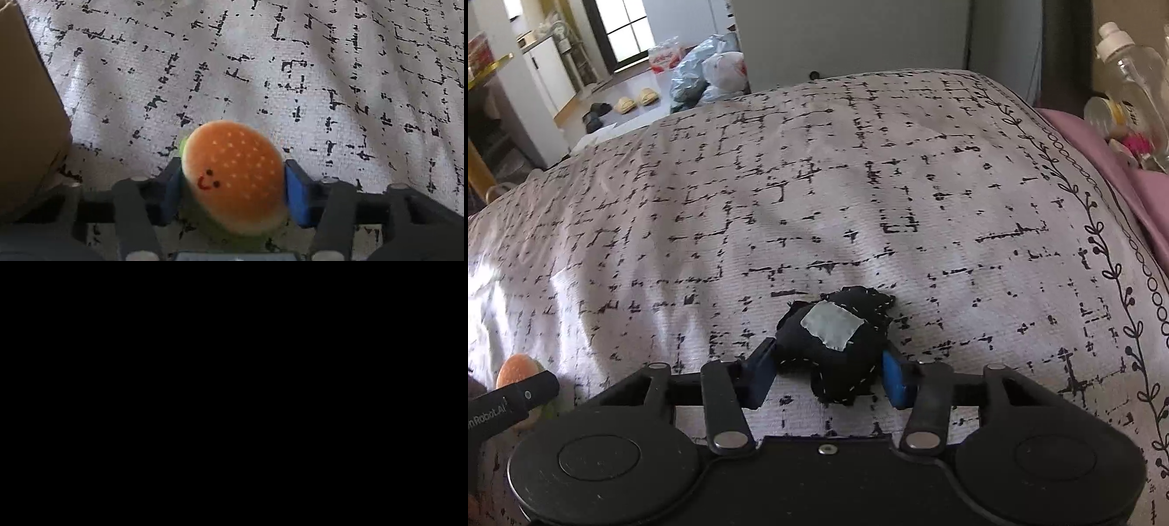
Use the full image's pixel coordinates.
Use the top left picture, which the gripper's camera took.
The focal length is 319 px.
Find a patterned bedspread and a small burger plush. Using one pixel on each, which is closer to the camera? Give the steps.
Patterned bedspread: at (282, 10), depth ~ 24.0 cm
Small burger plush: at (234, 181), depth ~ 12.2 cm
Comparison: 12.2 < 24.0
Closer to the camera: small burger plush
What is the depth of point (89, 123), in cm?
16.4
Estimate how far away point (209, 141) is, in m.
0.131
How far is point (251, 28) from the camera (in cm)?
22.5
